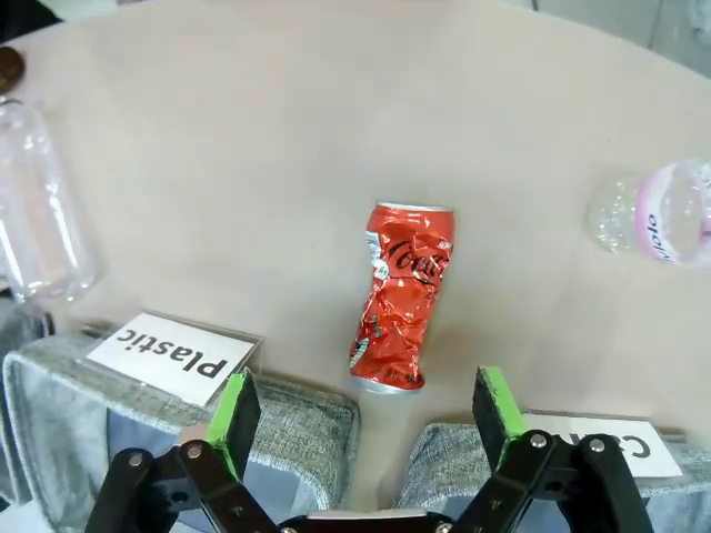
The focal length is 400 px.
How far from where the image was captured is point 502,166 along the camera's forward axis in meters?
0.27

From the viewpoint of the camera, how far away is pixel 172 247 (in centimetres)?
31.0

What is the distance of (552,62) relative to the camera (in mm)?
253

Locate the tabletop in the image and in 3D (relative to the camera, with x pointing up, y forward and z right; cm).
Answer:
(222, 168), at (8.3, 29.8, -10.5)

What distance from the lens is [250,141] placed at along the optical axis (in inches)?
11.52

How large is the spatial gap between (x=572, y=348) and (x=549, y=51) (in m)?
0.23

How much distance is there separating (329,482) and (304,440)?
3.0 centimetres

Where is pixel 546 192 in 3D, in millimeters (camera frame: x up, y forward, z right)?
(58, 262, 136)

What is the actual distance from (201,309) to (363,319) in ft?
0.45

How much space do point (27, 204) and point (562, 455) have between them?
1.657ft

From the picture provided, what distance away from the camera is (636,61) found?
0.24m

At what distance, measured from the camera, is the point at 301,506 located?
29.7 centimetres

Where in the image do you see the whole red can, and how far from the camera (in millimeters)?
(402, 298), 252 millimeters

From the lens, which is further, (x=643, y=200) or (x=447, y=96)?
(x=447, y=96)

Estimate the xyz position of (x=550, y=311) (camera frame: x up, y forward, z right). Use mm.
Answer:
(-28, 268, 142)

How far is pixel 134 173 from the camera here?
0.31m

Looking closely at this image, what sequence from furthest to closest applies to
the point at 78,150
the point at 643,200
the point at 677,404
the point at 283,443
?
the point at 78,150
the point at 677,404
the point at 283,443
the point at 643,200

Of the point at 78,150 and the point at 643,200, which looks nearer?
the point at 643,200

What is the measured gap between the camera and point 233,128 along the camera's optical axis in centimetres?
29.4
